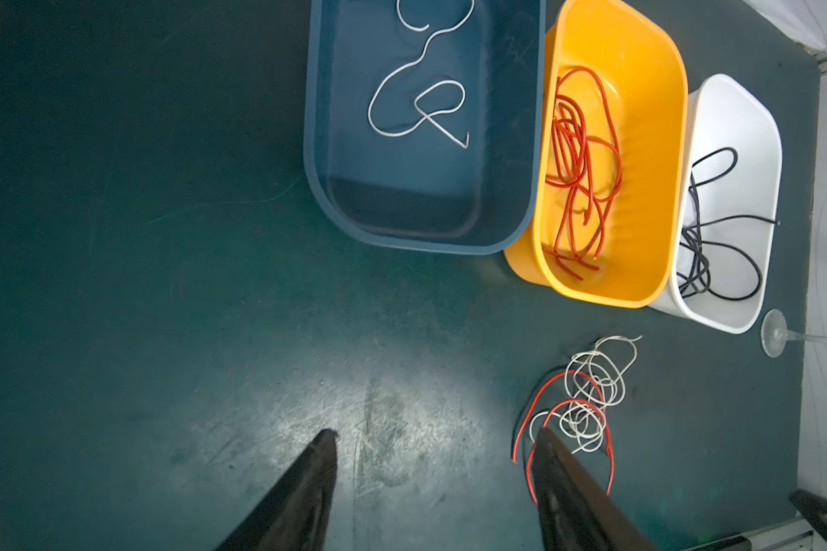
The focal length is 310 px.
how far do I still have to push forward to be even with the glossy yellow bin at (603, 36)
Answer in a sentence.
=> The glossy yellow bin at (603, 36) is 29.8 cm ahead.
The blue bin at (409, 192) — how far ahead of the fingertips along the approach axis? Tell me briefly.
=> Approx. 20.1 cm.
Say whether I should move up or down, in my camera's view, to point at the blue bin at (409, 192). Answer in a sentence.
=> Go up.
The blue bin at (409, 192) is on the left or the right of the end effector? Tell me briefly.
=> Should be left.
how far left right up down to get on the glossy yellow bin at (603, 36)
Tell me briefly.
=> Just 16.0 cm right and 14.1 cm up.
